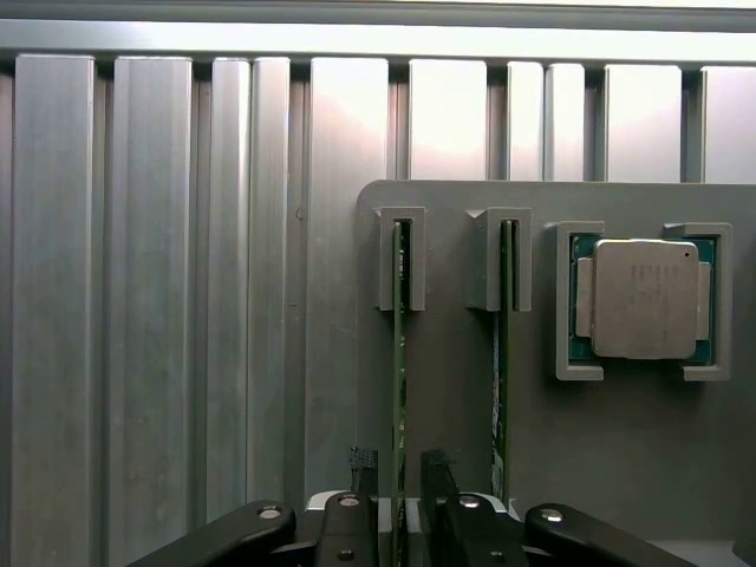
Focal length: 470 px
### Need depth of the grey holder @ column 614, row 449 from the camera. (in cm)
18.0 centimeters

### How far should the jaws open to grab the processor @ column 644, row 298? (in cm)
5.2 centimeters

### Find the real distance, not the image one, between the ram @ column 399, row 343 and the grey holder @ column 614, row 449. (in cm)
9.8 centimeters

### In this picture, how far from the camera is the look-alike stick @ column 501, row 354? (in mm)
168 millimeters

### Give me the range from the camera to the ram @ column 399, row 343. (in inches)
6.3 inches

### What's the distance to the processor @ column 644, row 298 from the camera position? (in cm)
16.6 centimeters

